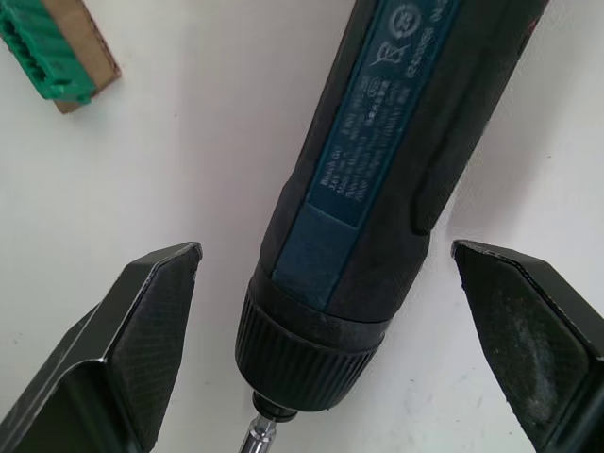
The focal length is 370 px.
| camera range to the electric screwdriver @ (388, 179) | 3 in |
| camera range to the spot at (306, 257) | 3 in |
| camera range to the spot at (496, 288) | 3 in |
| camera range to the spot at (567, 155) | 4 in |
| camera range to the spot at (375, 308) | 3 in |
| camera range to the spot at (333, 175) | 3 in |
